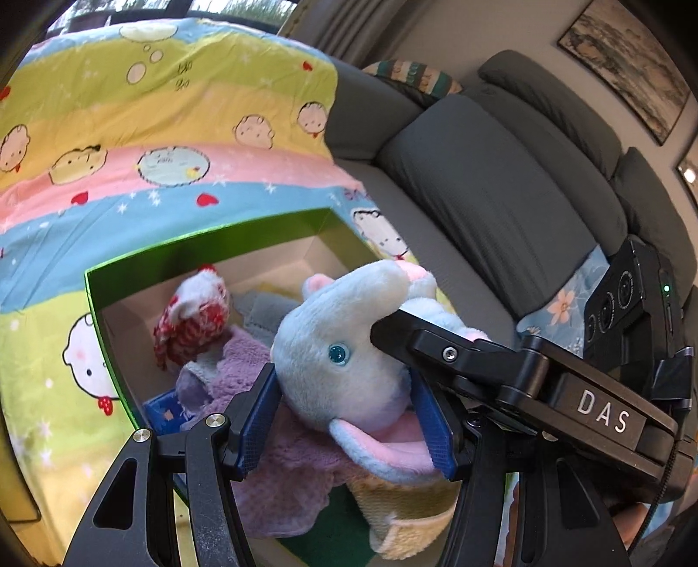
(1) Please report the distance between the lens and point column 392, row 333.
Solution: That's 9.7 cm.
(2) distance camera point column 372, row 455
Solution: I'd say 8.0 cm.
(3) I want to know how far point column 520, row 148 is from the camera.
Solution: 52.3 cm.
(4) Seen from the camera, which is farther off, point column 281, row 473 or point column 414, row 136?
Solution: I think point column 414, row 136.
